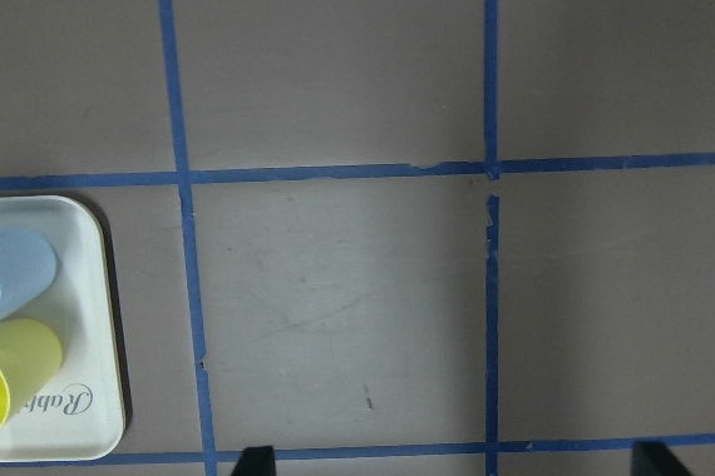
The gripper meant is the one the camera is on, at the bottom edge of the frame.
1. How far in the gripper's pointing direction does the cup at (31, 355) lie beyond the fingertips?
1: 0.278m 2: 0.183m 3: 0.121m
1
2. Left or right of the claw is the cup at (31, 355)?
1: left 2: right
1
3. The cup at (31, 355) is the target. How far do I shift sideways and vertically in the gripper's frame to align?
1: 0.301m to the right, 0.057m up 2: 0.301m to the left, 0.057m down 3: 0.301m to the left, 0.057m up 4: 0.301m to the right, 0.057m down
2
